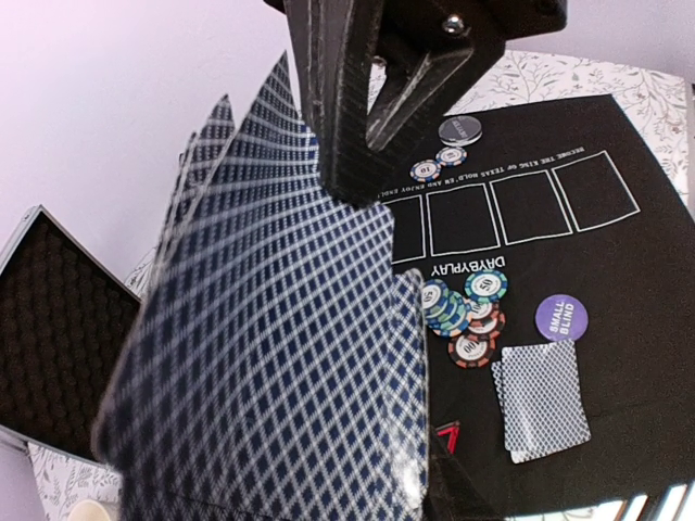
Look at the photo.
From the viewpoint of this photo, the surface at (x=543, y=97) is 46.4 cm away.
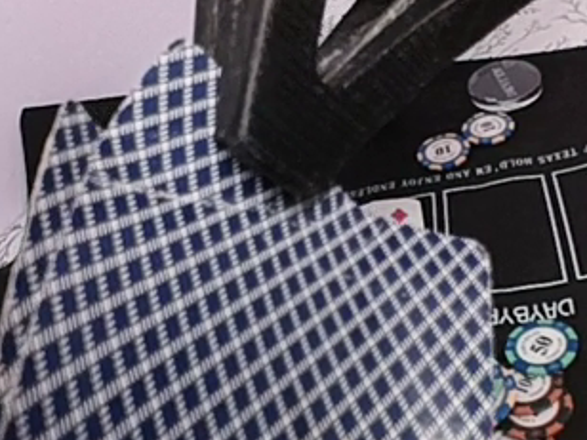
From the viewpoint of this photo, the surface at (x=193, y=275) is 7.0 cm away.
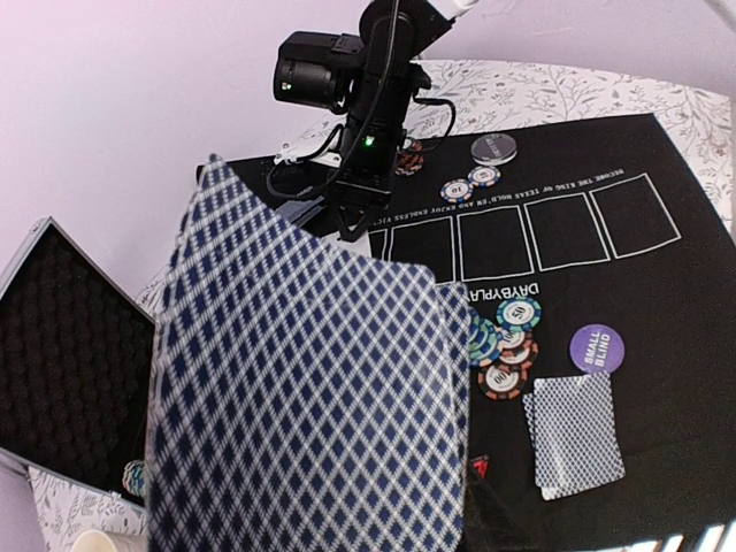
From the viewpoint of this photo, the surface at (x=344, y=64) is 30.4 cm away.
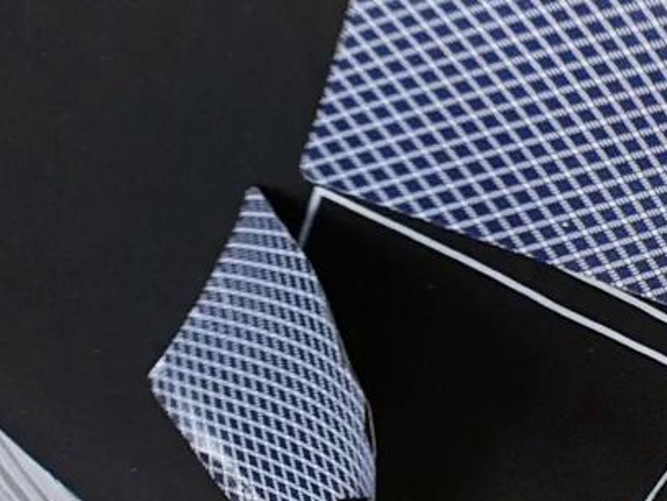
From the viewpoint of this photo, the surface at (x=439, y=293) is 10.8 cm away.
